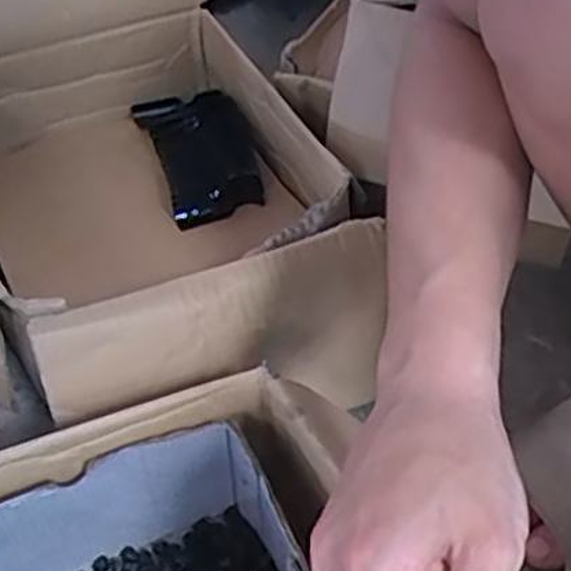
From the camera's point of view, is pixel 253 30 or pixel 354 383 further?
pixel 253 30

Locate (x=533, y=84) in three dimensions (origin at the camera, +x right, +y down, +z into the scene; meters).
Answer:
(0.100, -0.081, 0.333)

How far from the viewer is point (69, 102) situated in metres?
0.84

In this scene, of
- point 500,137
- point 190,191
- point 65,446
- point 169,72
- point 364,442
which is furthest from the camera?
point 169,72

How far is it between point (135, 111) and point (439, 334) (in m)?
0.58

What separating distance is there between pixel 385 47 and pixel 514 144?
0.25 metres

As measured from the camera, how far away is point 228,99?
84.4cm

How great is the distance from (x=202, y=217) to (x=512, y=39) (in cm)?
44.7

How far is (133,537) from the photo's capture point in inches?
20.99

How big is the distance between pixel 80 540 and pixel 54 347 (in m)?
0.12

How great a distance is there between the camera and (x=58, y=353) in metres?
0.53

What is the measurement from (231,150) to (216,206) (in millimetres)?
72

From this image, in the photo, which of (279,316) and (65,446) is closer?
(65,446)

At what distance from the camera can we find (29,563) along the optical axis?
50.4cm

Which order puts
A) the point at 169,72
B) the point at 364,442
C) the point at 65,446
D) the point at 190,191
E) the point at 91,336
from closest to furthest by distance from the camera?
1. the point at 364,442
2. the point at 65,446
3. the point at 91,336
4. the point at 190,191
5. the point at 169,72

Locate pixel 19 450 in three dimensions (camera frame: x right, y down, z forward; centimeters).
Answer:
(-15.0, 9.4, 46.3)

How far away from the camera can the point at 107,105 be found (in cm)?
86.1

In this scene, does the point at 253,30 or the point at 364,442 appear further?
the point at 253,30

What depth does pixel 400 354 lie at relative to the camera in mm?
357

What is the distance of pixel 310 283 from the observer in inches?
22.80

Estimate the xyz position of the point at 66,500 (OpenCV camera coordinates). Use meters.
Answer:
(-0.128, 0.126, 0.479)

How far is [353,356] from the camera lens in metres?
0.59

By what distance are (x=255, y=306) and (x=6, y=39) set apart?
15.13 inches
